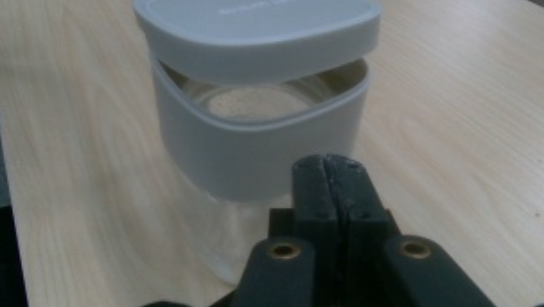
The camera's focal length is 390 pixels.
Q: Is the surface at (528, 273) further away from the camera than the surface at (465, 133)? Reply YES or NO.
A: NO
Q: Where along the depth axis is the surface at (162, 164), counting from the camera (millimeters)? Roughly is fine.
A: 246 mm
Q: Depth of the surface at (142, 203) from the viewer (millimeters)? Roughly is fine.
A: 223 mm
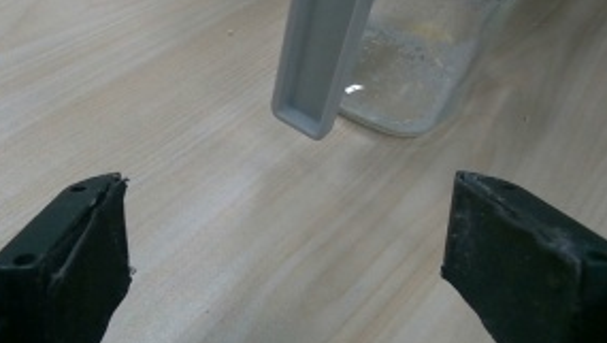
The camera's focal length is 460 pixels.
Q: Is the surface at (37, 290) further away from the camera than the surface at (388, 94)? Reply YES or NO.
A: NO
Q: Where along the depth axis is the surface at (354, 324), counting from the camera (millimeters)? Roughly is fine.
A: 143 mm
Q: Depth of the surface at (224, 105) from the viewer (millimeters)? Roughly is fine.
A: 192 mm
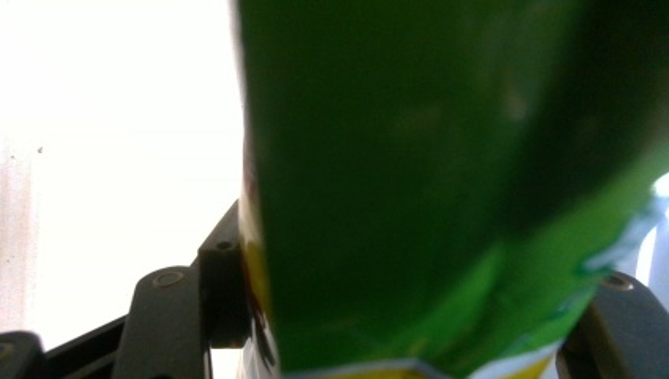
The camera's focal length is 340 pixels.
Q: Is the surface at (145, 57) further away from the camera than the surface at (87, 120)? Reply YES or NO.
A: YES
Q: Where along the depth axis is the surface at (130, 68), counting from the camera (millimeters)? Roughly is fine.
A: 186 mm
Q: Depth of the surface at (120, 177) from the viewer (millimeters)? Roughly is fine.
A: 186 mm
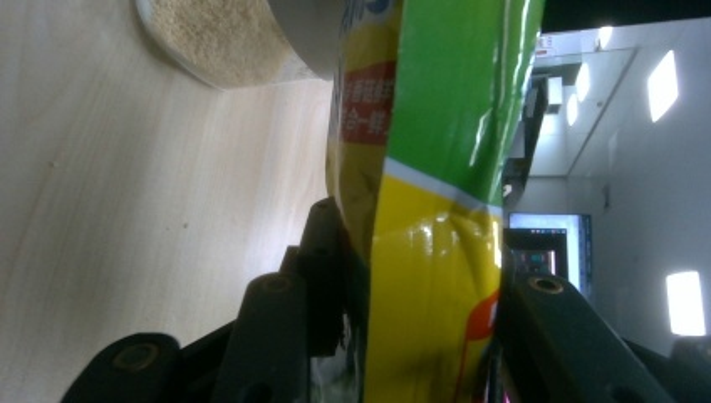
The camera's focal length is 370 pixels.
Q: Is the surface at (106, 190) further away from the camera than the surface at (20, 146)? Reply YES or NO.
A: YES
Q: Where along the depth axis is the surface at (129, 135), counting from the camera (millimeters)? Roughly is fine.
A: 156 mm
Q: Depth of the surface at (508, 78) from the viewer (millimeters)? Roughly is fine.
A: 56 mm
